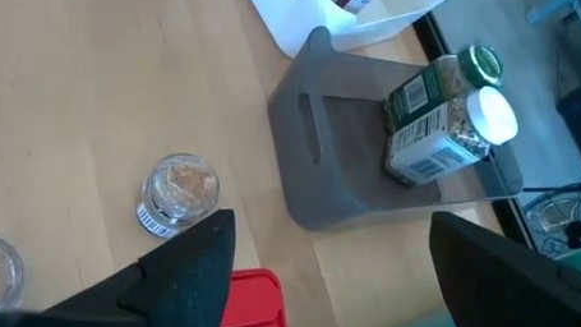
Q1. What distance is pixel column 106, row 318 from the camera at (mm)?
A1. About 54 mm

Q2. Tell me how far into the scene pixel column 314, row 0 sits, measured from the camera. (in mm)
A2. About 322 mm

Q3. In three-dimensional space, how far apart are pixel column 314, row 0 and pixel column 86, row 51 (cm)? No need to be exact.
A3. About 17 cm

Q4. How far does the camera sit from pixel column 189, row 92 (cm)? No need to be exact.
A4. About 32 cm

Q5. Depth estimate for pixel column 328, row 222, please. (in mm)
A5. About 296 mm

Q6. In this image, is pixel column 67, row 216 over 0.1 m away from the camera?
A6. Yes

